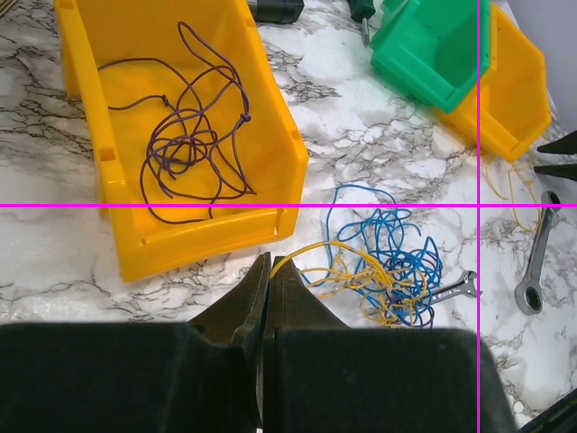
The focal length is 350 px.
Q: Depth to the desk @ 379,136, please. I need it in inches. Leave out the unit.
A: 15.5
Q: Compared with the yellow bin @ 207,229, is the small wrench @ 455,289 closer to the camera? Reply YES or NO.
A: NO
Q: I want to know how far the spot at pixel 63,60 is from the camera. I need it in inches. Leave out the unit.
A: 8.5
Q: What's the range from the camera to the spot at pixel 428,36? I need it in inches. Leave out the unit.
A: 20.2
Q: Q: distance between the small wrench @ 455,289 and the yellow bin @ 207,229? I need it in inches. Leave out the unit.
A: 11.0
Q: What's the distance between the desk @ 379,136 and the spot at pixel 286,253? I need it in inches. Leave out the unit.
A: 7.5
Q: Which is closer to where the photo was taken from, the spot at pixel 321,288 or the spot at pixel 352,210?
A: spot at pixel 321,288
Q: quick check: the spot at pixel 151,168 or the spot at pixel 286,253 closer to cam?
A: spot at pixel 151,168
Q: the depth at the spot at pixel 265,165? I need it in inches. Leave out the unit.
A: 10.2
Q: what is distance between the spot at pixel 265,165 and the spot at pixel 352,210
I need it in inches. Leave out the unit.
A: 4.5
